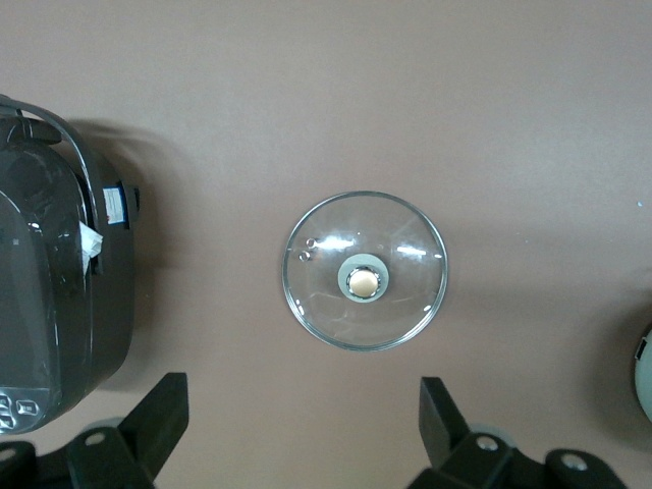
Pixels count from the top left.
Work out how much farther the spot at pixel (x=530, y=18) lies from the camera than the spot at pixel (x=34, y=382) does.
Around 8.3 centimetres, I think.
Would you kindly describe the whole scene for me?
The camera looks down at a plain beige surface with a few household items spread across it. Light reflects off a clear glass lid near the middle, a glossy dark appliance is partly visible on the left, and a pale green object just enters the view on the right. Black gripper fingers reach in from the bottom edge.
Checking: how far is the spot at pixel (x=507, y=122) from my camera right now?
Its depth is about 54.2 centimetres.
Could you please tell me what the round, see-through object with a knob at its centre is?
It appears to be a glass lid, like one for a pot or pan.
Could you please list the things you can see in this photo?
Glass lid, dark appliance, pale green object, gripper fingers.
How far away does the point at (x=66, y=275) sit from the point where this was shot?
That's 42.8 centimetres.
